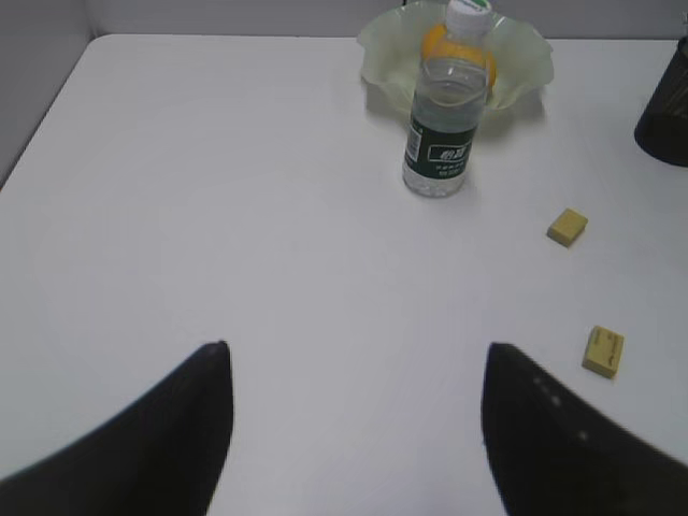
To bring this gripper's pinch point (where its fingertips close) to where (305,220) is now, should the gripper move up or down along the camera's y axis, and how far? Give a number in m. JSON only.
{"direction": "up", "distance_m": 0.048}

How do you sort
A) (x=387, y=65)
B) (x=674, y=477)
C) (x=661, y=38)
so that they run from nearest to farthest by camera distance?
(x=674, y=477), (x=387, y=65), (x=661, y=38)

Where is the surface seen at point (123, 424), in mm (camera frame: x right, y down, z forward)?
(-35, 29, 84)

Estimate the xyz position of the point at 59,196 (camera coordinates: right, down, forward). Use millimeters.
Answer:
(-261, -39, 490)

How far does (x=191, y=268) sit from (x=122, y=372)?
0.10 m

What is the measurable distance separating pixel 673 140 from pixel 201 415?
0.57 m

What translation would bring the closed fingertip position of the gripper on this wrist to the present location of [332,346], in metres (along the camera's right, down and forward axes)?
(-0.011, 0.048, 0.272)

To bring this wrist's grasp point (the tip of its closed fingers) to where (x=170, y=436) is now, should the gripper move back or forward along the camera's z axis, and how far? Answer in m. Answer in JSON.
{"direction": "back", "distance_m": 0.036}

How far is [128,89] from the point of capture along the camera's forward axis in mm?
605

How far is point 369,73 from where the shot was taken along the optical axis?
560 mm

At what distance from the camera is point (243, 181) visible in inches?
20.06

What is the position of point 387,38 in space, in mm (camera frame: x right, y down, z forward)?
(50, -232, 615)

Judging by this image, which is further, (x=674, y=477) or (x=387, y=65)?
(x=387, y=65)

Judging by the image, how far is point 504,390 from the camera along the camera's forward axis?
4.09 inches

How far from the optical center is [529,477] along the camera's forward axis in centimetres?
9.3

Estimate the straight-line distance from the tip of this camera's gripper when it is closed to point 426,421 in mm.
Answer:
258

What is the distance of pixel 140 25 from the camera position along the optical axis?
67.8 centimetres

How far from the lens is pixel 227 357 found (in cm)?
11.6

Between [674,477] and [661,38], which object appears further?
[661,38]

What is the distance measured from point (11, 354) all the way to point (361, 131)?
0.37m

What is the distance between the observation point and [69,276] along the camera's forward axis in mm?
430

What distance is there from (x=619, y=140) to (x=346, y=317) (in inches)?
14.46

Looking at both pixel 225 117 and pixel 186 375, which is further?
pixel 225 117

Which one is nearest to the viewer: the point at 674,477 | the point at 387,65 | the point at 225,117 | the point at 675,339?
the point at 674,477

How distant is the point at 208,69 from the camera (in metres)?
0.64

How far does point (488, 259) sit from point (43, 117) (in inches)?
19.04

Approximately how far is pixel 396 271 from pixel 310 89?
278 mm
